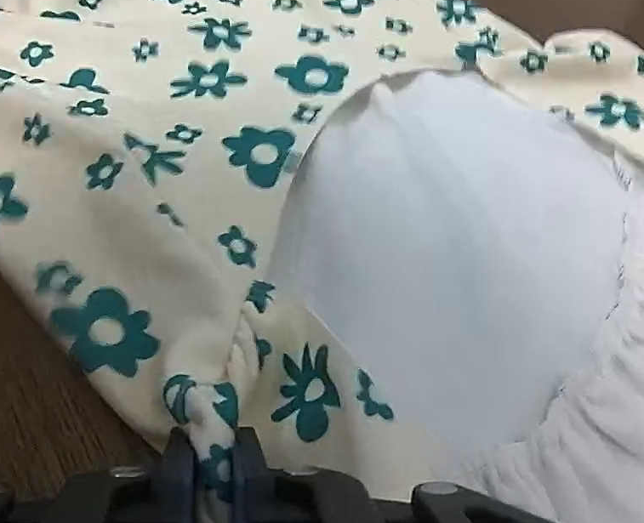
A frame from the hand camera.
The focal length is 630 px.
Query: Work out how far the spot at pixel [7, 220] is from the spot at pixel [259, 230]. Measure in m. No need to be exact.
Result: ~0.09 meters
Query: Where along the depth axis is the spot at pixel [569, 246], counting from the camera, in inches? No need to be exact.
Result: ~10 inches
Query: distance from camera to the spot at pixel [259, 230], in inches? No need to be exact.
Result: ~9 inches
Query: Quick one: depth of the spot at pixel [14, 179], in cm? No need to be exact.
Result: ~21 centimeters
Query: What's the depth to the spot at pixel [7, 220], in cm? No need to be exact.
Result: ~20 centimeters
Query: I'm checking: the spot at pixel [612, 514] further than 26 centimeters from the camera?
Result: No
